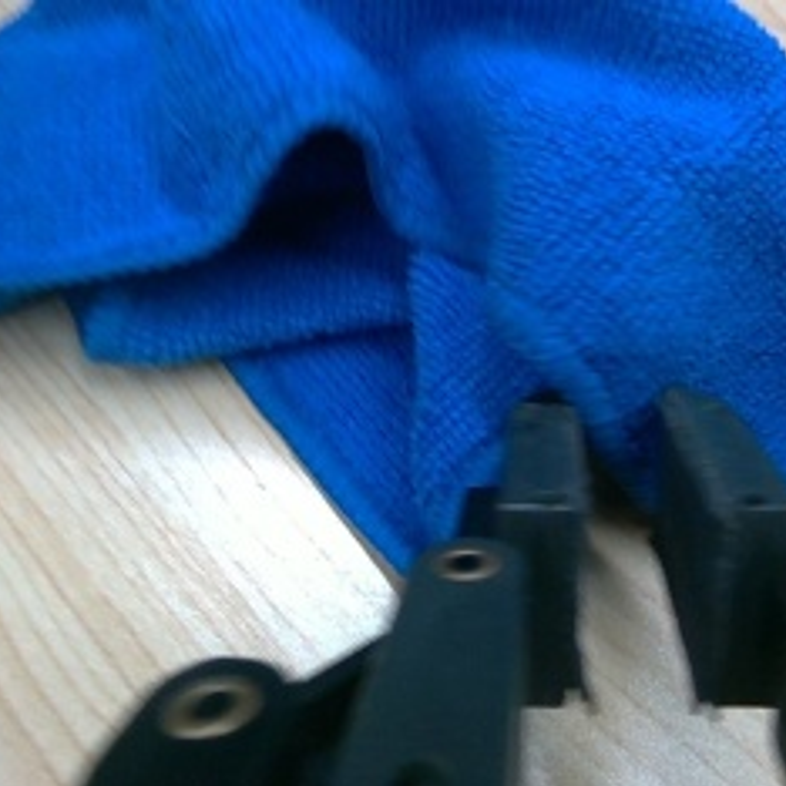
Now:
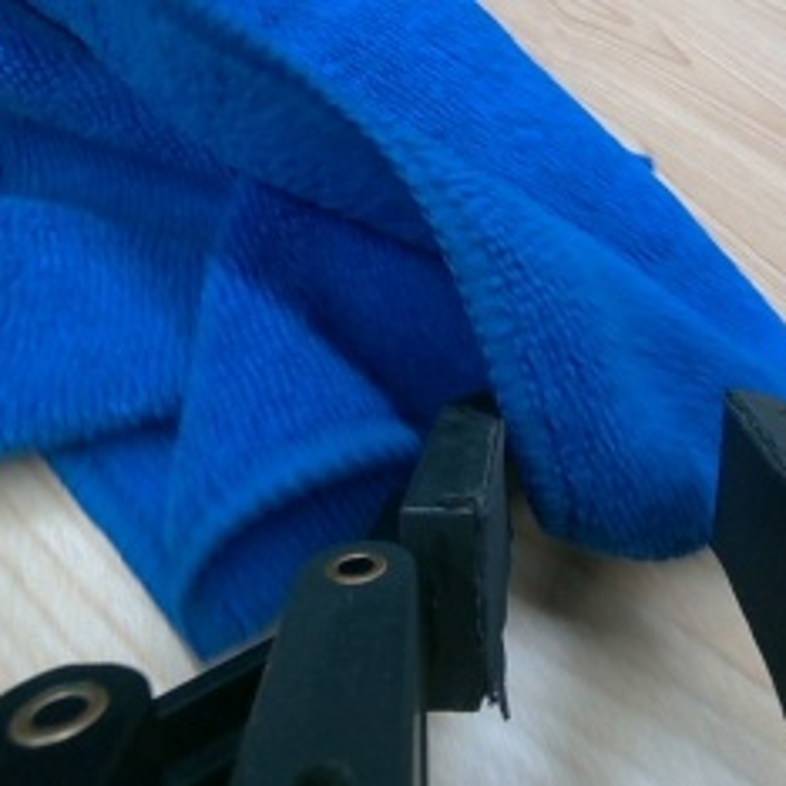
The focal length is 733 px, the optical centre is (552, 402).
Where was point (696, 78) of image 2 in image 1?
out of view
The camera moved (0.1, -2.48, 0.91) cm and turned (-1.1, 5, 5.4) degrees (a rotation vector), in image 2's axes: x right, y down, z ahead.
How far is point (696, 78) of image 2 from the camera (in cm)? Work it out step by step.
Same point in image 1: out of view, so can't triangulate
Depth ≈ 23.1 cm
